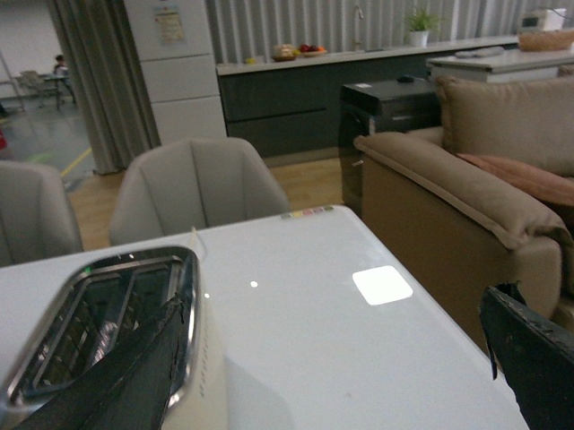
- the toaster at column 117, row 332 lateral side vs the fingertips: left
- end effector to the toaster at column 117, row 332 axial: 5.9 inches
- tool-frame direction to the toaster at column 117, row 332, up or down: down
